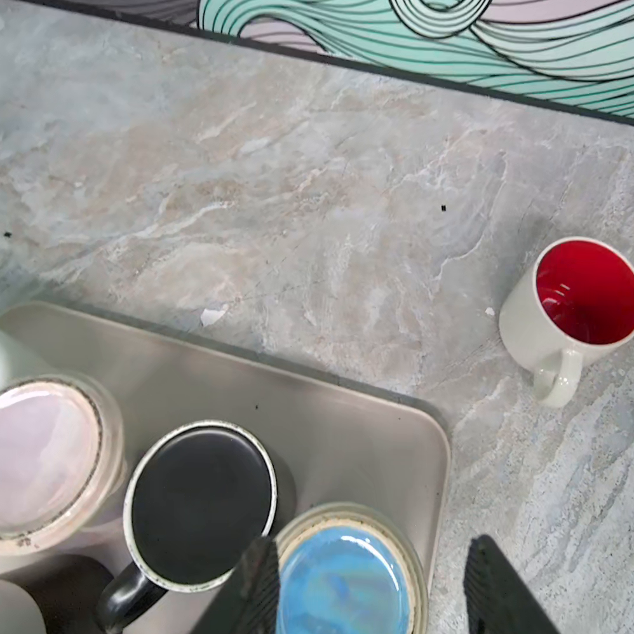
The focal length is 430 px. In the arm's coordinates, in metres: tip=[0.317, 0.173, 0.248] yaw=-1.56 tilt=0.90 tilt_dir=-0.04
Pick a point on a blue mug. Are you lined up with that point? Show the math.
Blue mug: pixel (343, 606)
Where the gripper would land if lowered vertically: (348, 543)
Error right in the picture: about -0.002 m
Error up in the picture: about -0.025 m
Picture right, in the arm's axes = (cos(yaw), sin(yaw)) = (cos(-1.56), sin(-1.56)) = (0.011, -1.000)
Picture up, in the arm's axes = (-sin(yaw), cos(yaw)) = (1.000, 0.011)
Move = error right * picture right + error up * picture up = -0.002 * (0.011, -1.000) + (-0.025) * (1.000, 0.011) = (-0.025, 0.002) m
Target = tip + move = (0.317, 0.173) + (-0.025, 0.002) = (0.292, 0.175) m
Length of the move = sqrt((-0.025)^2 + 0.002^2) = 0.025 m
Lined up (within 0.02 m)? 0.025 >= 0.02, so no
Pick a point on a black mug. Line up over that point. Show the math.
Black mug: pixel (205, 500)
Where the gripper would land if lowered vertically: (348, 543)
Error right in the picture: about -0.078 m
Error up in the picture: about 0.019 m
Picture right, in the arm's axes = (cos(yaw), sin(yaw)) = (cos(-1.56), sin(-1.56)) = (0.011, -1.000)
Picture up, in the arm's axes = (-sin(yaw), cos(yaw)) = (1.000, 0.011)
Move = error right * picture right + error up * picture up = -0.078 * (0.011, -1.000) + 0.019 * (1.000, 0.011) = (0.018, 0.078) m
Target = tip + move = (0.317, 0.173) + (0.018, 0.078) = (0.335, 0.251) m
Length of the move = sqrt(0.018^2 + 0.078^2) = 0.080 m
Lined up before the move (within 0.02 m)? 0.080 >= 0.02, so no
